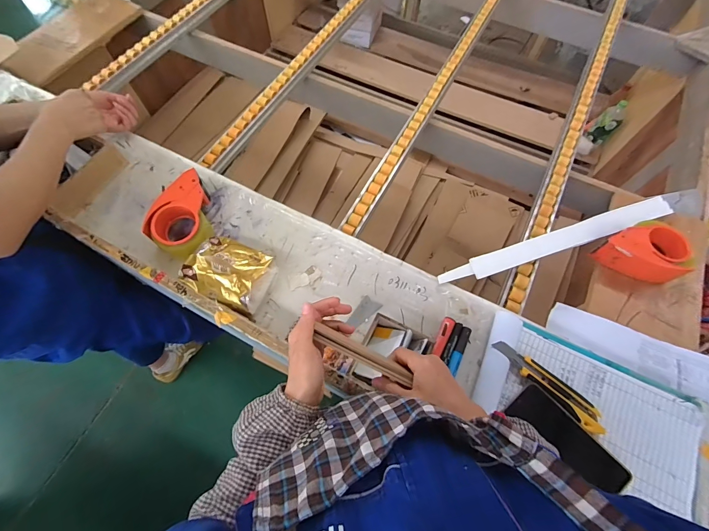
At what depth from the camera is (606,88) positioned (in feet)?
5.507

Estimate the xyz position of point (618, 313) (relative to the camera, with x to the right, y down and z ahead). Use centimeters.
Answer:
(49.2, 8.9, 63.0)

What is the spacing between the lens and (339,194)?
1391 millimetres

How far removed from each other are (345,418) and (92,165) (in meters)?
0.691

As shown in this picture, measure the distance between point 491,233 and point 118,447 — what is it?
1641mm

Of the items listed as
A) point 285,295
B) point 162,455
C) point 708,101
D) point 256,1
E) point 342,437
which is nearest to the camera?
point 342,437

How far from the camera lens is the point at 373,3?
1708 millimetres

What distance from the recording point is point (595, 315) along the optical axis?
0.630 m

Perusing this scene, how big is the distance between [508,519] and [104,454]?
5.207 ft

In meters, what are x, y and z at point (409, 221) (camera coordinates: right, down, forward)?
(0.218, -0.177, 1.325)

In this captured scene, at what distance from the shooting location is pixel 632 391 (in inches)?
20.37

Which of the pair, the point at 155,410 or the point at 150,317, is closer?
the point at 150,317

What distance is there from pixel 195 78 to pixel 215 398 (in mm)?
1454

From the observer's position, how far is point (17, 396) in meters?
1.377

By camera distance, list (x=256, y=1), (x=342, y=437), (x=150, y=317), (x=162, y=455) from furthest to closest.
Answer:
(x=256, y=1) > (x=162, y=455) > (x=150, y=317) > (x=342, y=437)

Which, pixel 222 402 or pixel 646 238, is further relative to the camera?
pixel 222 402

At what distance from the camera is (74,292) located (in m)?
0.623

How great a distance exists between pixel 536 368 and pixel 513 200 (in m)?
1.032

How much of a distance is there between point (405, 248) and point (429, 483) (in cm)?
107.4

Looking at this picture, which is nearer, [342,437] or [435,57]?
[342,437]

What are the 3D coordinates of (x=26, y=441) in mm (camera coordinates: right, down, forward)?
(-1283, 689, 1306)

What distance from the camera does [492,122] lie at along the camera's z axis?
1729 millimetres

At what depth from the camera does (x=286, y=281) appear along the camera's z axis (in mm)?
604
